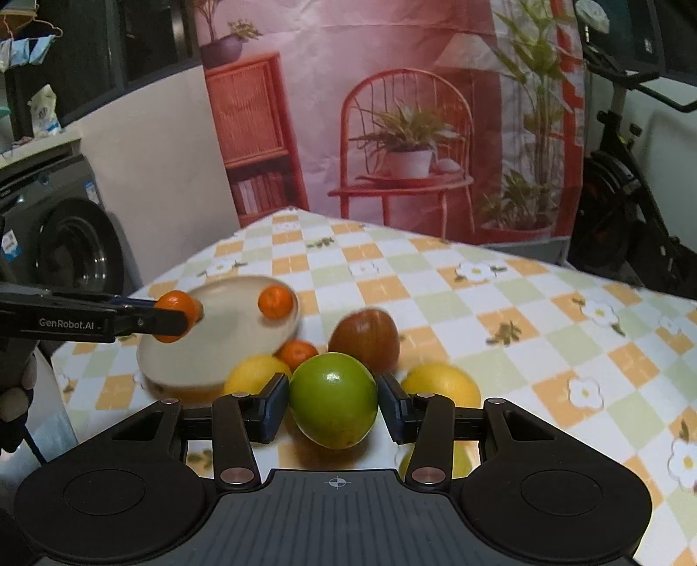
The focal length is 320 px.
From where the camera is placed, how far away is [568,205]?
96.2cm

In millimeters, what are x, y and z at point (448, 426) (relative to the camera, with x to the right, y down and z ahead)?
(30, 32, 77)

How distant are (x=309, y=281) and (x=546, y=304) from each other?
0.31m

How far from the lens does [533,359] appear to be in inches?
10.58

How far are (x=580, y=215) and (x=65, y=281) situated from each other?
6.881ft

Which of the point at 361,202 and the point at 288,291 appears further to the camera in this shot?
the point at 361,202

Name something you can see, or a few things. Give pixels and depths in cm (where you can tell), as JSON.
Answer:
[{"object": "mandarin", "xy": [299, 353]}, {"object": "green apple", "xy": [333, 400], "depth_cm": 12.8}, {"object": "checked floral cloth", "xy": [479, 304], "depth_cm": 35.1}, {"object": "washing machine", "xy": [65, 244], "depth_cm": 91.6}, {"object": "lemon", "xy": [440, 385]}, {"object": "yellow fruit", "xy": [252, 374], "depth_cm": 23.4}]

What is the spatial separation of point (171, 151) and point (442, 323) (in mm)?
1182

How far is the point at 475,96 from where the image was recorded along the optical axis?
2.479 feet

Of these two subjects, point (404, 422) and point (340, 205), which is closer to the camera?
point (404, 422)

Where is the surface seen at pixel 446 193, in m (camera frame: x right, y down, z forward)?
(0.351, -0.350, 0.932)

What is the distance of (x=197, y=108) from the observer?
3.130 feet

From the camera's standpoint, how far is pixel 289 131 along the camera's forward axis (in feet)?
2.59

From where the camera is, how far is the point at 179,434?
77 millimetres

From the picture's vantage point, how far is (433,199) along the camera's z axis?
943 mm

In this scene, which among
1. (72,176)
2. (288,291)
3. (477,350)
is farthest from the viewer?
(72,176)

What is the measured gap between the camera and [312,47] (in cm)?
65.6

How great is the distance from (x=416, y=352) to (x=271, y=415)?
0.23 m
